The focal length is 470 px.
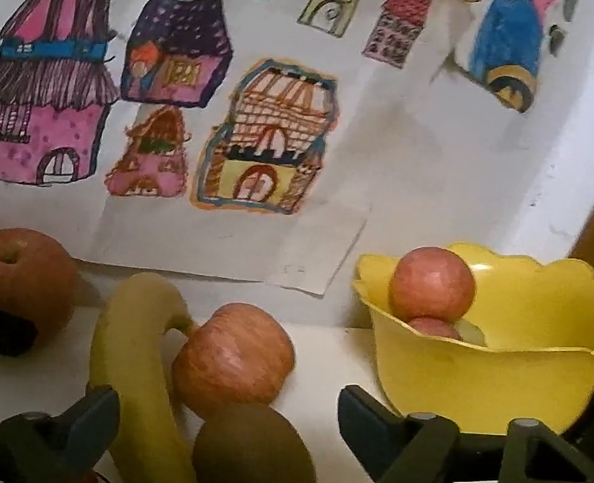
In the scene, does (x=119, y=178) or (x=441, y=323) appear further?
(x=441, y=323)

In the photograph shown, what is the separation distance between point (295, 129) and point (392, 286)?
5.62 inches

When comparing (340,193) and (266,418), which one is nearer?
(266,418)

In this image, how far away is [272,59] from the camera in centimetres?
26.5

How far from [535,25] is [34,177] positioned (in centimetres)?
39.8

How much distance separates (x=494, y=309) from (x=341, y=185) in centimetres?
18.1

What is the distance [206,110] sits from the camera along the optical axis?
262 millimetres

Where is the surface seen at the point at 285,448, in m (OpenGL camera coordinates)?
(-0.003, -0.086, -0.185)

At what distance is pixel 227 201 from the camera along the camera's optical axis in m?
0.296

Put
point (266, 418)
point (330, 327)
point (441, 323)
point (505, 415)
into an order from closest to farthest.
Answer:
point (266, 418) → point (505, 415) → point (441, 323) → point (330, 327)

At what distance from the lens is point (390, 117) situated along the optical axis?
0.324 meters

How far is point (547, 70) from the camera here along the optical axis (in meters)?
0.377

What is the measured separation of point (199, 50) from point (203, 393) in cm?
18.0

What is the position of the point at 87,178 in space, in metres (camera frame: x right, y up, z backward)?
(-0.115, 0.037, -0.244)

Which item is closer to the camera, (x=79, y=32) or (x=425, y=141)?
(x=79, y=32)

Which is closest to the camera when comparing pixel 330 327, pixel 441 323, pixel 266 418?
pixel 266 418

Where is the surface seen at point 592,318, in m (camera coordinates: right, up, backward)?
(0.226, -0.052, -0.306)

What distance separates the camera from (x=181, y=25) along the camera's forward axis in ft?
0.750

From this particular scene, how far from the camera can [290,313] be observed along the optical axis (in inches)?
14.63

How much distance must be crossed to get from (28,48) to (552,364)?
0.315 m

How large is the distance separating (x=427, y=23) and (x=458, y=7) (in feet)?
0.107

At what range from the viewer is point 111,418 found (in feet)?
0.373

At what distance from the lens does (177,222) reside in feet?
0.938
